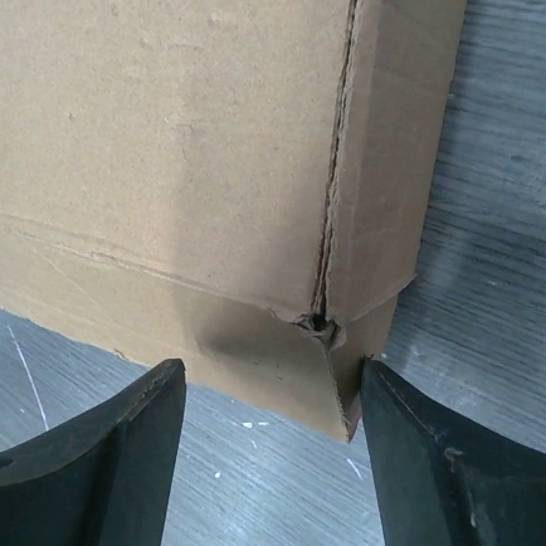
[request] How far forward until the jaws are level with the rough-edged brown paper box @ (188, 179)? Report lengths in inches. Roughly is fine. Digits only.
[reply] 1
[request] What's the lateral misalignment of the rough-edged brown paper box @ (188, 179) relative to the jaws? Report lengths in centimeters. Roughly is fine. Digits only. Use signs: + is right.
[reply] -2
